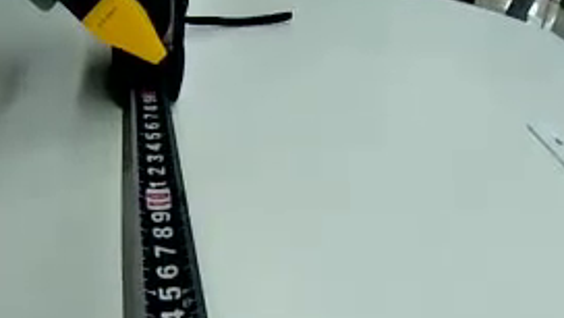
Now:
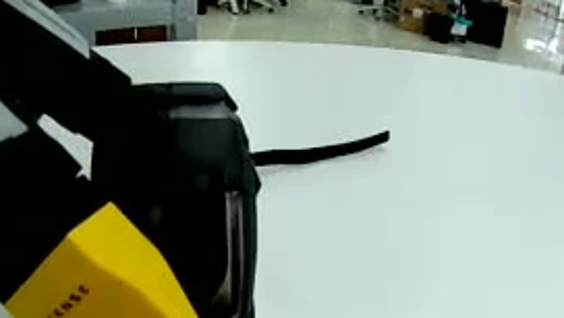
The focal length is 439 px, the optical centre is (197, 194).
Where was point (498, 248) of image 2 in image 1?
[354, 76]
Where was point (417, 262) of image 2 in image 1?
[290, 72]
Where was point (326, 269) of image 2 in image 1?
[231, 69]
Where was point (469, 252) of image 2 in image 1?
[330, 73]
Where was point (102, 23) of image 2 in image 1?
out of view
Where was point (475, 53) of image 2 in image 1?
[446, 5]
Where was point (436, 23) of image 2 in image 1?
out of view
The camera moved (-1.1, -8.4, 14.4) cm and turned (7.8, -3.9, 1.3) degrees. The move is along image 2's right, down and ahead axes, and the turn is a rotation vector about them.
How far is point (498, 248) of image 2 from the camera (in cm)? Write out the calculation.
Same point in image 1: (354, 76)
Lens distortion: too large to triangulate
Depth ≈ 19.4 cm
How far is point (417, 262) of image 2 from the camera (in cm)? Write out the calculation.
Same point in image 1: (290, 72)
Lens distortion: too large to triangulate
Depth ≈ 18.8 cm
